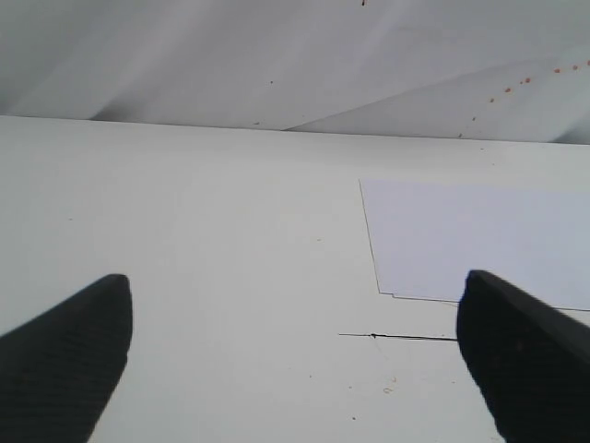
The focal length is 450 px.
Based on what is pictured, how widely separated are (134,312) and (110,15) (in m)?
0.414

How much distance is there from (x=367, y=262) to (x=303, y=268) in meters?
0.064

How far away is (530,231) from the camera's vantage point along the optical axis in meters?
0.507

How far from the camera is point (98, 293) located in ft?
0.334

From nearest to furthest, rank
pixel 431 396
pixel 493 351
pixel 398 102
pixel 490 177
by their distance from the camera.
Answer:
pixel 493 351 → pixel 431 396 → pixel 490 177 → pixel 398 102

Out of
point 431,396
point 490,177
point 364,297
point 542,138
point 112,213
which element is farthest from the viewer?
point 542,138

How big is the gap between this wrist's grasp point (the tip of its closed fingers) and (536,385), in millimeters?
55

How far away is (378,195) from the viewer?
0.550 m

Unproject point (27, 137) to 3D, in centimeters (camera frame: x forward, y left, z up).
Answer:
(61.2, 35.6, 8.4)

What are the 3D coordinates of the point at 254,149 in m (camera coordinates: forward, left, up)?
(0.634, 0.055, 0.072)

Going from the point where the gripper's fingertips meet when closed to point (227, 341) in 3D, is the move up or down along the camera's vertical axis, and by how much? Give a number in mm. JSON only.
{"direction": "down", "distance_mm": 76}

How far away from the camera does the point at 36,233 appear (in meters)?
0.443

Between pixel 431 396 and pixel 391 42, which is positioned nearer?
pixel 431 396

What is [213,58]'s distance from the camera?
633 millimetres

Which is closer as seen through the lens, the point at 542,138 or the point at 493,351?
the point at 493,351

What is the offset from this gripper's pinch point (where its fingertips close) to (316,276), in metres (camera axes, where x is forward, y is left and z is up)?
(0.297, -0.019, -0.038)

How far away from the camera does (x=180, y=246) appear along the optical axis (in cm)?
44.1

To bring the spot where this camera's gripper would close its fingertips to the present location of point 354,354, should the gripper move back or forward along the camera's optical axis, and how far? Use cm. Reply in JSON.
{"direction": "forward", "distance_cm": 22.6}

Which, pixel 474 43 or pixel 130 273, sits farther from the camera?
pixel 474 43

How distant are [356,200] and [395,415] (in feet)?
0.890

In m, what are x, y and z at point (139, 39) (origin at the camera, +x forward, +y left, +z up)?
(0.614, 0.207, 0.217)

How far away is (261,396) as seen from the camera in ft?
1.021

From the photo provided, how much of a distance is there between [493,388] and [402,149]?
58.4 cm

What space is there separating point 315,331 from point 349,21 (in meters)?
0.427

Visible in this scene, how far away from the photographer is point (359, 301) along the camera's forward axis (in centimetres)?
39.5

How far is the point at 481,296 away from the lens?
0.360ft

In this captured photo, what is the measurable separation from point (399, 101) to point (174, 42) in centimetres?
33.2
